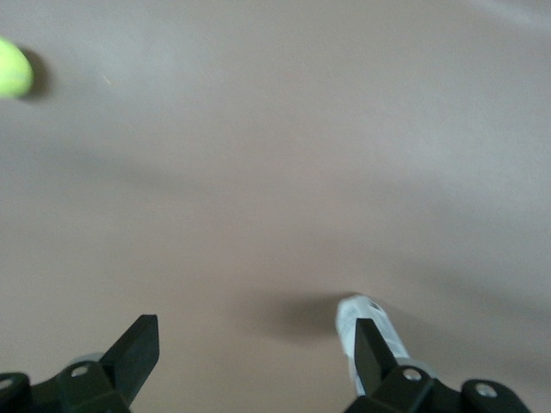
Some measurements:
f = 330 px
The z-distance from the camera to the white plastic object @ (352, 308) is 49.9 cm.
